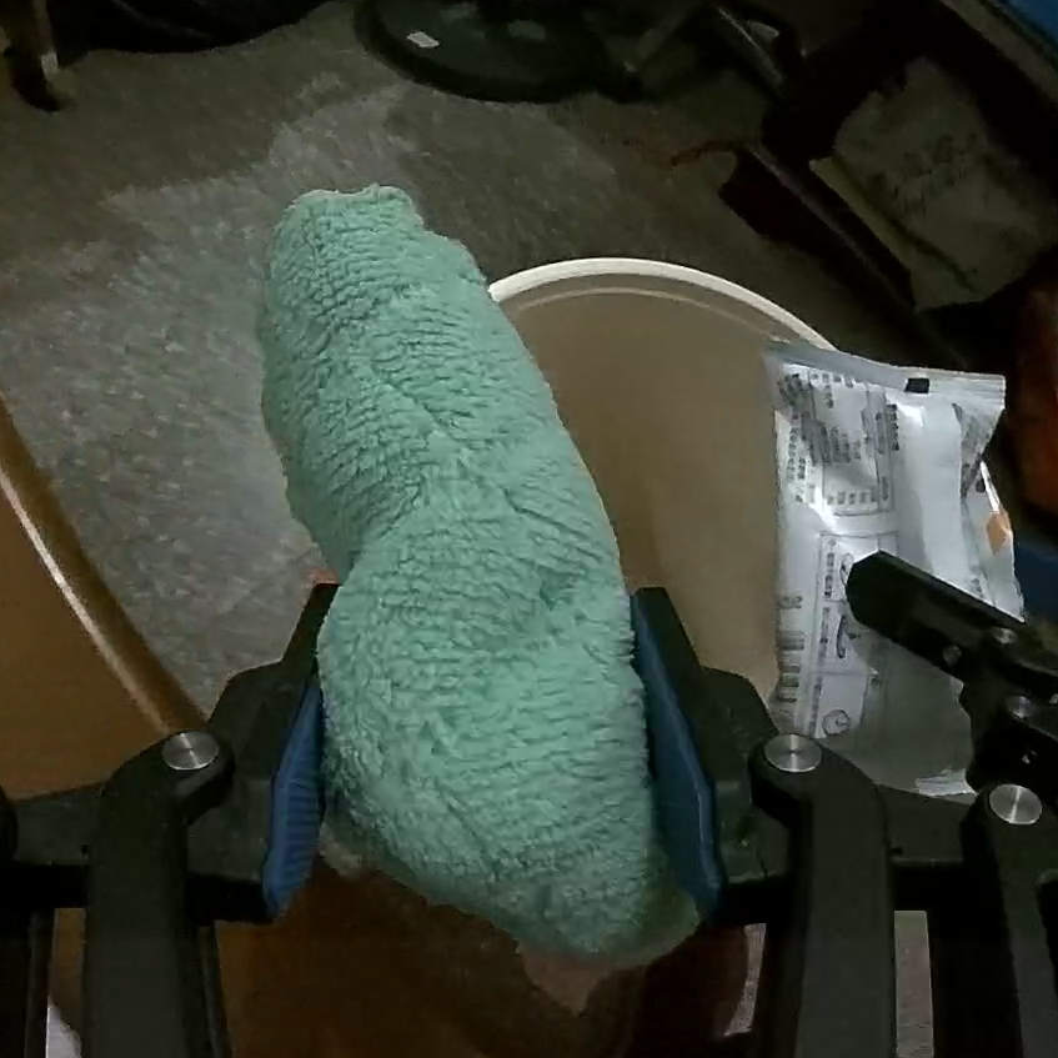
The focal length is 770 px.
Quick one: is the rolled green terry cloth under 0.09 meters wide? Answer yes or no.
Yes
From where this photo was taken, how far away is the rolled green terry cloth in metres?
0.102
